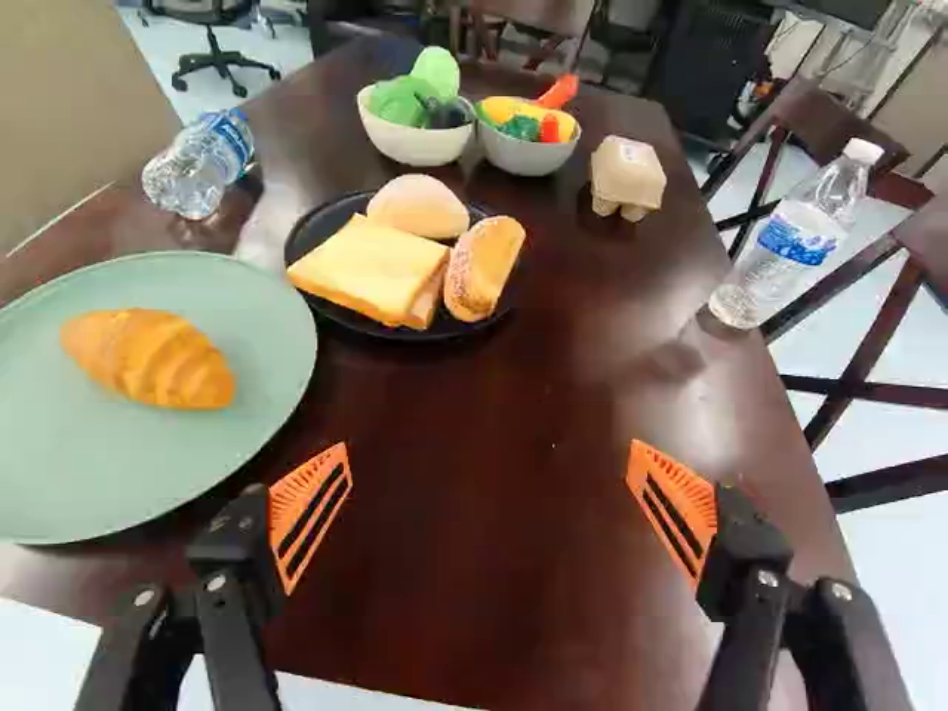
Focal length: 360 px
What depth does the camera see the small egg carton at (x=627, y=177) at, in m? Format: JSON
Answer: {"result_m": 0.485}
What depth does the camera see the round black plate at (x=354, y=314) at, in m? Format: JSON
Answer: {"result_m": 0.325}
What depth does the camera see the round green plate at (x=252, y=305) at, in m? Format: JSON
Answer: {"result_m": 0.316}
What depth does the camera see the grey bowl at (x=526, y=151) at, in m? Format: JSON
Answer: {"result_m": 0.502}
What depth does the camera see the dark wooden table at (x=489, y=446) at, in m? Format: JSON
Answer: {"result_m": 0.284}
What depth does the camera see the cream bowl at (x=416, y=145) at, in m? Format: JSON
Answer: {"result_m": 0.480}
